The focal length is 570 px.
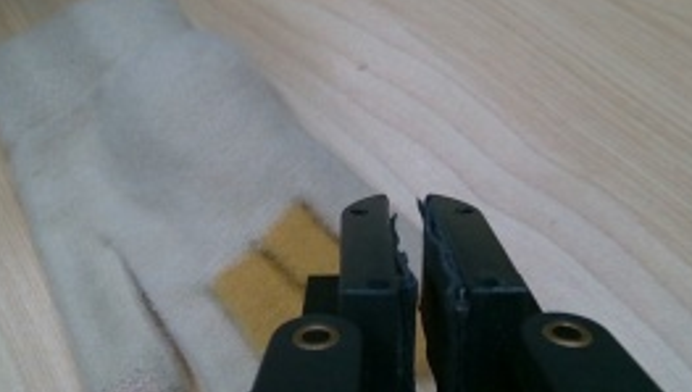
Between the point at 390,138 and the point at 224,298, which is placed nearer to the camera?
the point at 224,298

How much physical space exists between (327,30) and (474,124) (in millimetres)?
72

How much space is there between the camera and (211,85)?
0.583ft

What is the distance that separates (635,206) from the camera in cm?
18.0

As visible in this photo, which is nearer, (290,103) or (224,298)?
(224,298)

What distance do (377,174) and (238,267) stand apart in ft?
0.188

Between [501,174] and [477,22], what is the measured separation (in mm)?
71

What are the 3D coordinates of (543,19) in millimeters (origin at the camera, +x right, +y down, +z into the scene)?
(78, -69, 223)

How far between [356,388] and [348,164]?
0.449ft

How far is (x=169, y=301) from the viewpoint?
0.164 meters

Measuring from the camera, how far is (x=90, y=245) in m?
0.178

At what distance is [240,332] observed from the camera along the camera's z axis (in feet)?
0.513

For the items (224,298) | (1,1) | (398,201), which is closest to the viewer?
(224,298)

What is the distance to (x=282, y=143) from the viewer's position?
0.173 metres

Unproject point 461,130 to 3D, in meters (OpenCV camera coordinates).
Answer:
(0.040, -0.023, 0.199)

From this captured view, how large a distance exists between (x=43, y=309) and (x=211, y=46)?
0.320 ft

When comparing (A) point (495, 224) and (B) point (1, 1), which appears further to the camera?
(B) point (1, 1)

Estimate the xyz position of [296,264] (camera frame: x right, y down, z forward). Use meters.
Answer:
(-0.014, 0.019, 0.161)

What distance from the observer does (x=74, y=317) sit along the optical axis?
0.171 m

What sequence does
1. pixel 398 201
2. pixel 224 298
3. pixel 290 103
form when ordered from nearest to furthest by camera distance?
pixel 224 298
pixel 398 201
pixel 290 103

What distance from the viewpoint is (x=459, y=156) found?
0.194 meters

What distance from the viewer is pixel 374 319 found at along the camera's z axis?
0.252ft
